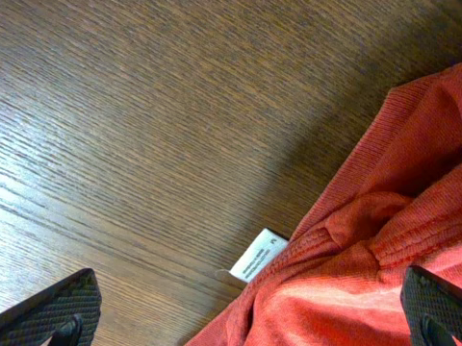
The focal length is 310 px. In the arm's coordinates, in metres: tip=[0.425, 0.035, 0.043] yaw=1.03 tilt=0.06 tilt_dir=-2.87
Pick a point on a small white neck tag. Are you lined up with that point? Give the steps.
Small white neck tag: at (268, 245)
Spot straight below the gripper: (256, 201)
Error right in the picture ≈ 0.005 m
Error up in the picture ≈ -0.025 m
Picture right, in the arm's axes = (cos(yaw), sin(yaw)) = (cos(1.03), sin(1.03)) = (0.515, 0.857)
Picture up, in the arm's axes = (-sin(yaw), cos(yaw)) = (-0.857, 0.515)
Move = error right · picture right + error up · picture up = 0.005 · (0.515, 0.857) + (-0.025) · (-0.857, 0.515) = (0.024, -0.009) m
Goal = tip + move = (0.425, 0.035) + (0.024, -0.009) = (0.449, 0.026) m
Distance to move = √(0.024² + (-0.009)²) = 0.026 m
Lined up (within 0.02 m)? 0.026 ≥ 0.02, so no
